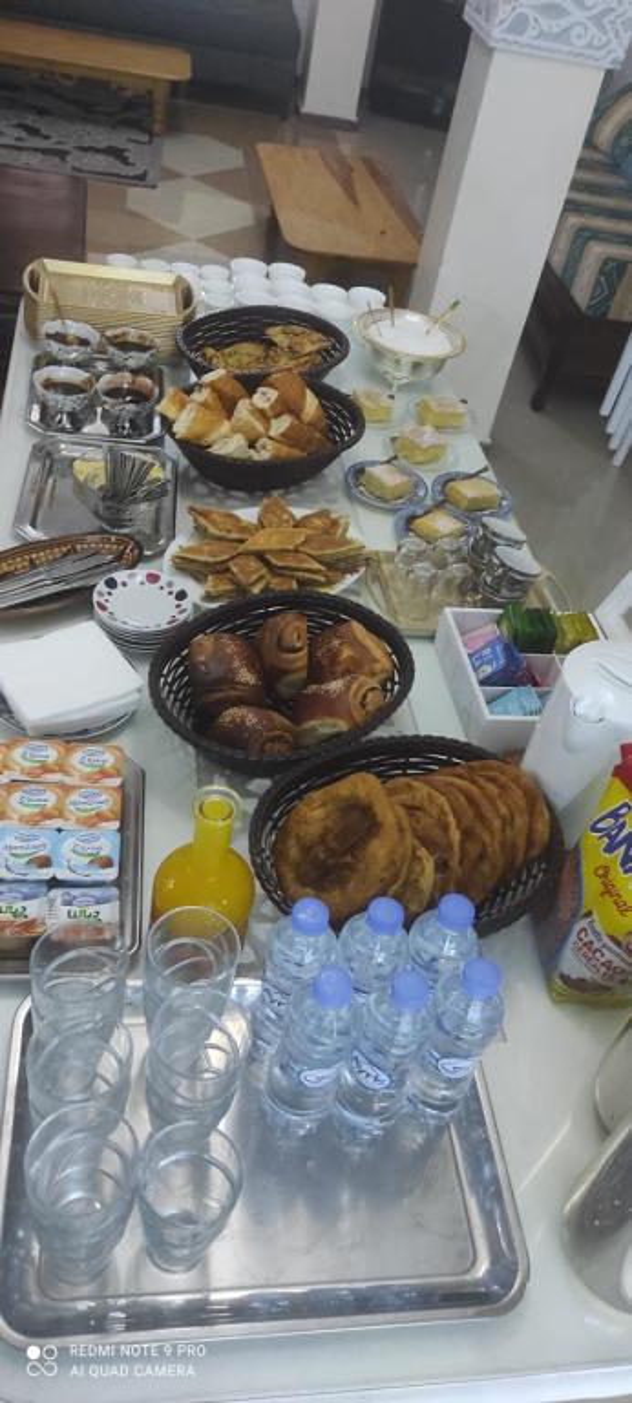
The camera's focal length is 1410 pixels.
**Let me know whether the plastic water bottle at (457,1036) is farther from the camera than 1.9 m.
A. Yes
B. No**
B

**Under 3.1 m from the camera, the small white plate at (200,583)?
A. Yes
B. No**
A

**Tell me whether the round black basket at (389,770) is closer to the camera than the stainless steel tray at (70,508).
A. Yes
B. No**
A

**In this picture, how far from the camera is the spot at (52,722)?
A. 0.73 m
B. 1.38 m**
B

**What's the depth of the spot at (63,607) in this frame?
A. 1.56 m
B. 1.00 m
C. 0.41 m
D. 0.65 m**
A

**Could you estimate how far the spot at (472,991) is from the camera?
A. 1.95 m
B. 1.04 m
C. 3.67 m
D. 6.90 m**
B

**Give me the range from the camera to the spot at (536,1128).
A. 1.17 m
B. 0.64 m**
A

